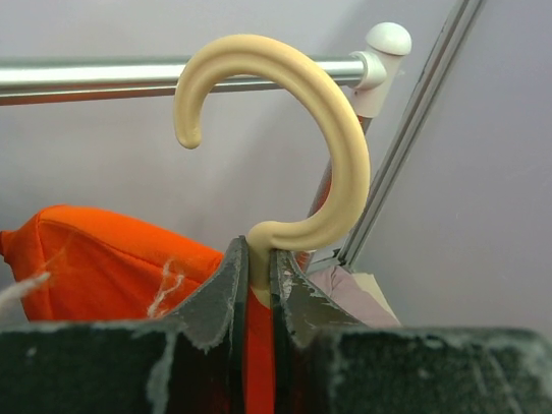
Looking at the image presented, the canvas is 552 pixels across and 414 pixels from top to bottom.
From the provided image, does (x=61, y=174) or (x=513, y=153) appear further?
(x=513, y=153)

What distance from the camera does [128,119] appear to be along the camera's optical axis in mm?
445

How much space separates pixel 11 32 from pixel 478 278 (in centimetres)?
74.4

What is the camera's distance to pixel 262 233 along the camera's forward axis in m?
0.127

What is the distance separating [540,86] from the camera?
572 millimetres

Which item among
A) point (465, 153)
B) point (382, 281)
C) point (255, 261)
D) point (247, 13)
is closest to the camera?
point (255, 261)

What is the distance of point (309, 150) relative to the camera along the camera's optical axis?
2.137 ft

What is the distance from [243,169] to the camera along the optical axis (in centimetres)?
59.5

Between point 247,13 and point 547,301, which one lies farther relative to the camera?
point 547,301

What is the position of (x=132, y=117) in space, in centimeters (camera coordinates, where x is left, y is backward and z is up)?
(16.3, -44.6, 10.2)

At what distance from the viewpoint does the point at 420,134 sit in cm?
75.2

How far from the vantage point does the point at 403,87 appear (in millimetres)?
689

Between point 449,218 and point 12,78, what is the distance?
2.351 ft

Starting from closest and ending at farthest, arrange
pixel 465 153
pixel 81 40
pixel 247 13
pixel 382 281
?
1. pixel 81 40
2. pixel 247 13
3. pixel 465 153
4. pixel 382 281

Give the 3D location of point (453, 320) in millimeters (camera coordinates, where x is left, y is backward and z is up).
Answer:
(-335, -757, -215)

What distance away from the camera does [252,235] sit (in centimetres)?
13.0

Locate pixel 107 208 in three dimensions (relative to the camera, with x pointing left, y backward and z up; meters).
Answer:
(0.217, -0.506, -0.001)

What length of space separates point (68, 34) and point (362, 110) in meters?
0.280

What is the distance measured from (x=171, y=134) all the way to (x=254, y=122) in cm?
11.9

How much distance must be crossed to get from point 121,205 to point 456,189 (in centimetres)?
55.8

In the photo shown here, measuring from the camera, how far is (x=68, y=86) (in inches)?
6.60

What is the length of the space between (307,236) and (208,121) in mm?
417

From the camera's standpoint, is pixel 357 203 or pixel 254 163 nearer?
pixel 357 203
